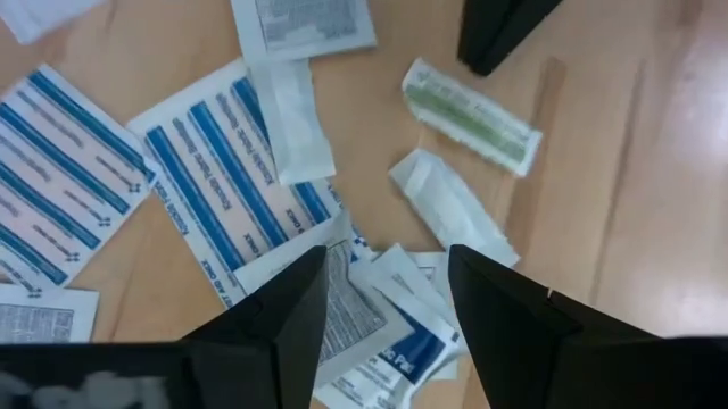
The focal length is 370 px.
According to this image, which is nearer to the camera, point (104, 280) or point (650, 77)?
point (104, 280)

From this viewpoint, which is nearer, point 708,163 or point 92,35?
point 92,35

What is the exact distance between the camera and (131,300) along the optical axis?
0.431ft

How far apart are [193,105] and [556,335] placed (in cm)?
13.4

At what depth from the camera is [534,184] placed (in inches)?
5.97

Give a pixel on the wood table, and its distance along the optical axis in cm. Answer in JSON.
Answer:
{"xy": [637, 136], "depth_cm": 15.8}

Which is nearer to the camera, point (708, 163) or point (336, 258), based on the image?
point (336, 258)

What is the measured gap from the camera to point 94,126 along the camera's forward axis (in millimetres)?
133

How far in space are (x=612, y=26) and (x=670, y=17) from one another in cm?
2.9

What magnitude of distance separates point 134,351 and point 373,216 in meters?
0.112

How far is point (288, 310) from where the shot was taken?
0.068 m

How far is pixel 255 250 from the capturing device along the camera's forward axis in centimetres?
13.7

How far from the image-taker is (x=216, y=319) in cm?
6.4

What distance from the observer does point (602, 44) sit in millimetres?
159

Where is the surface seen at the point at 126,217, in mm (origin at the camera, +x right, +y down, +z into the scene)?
(-84, 5, 132)

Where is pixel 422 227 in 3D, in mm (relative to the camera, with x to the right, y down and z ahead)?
(24, 10, 145)

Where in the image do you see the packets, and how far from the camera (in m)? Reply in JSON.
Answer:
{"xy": [342, 228], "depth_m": 0.141}

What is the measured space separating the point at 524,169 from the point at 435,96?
0.047 meters

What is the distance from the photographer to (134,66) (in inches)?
5.34
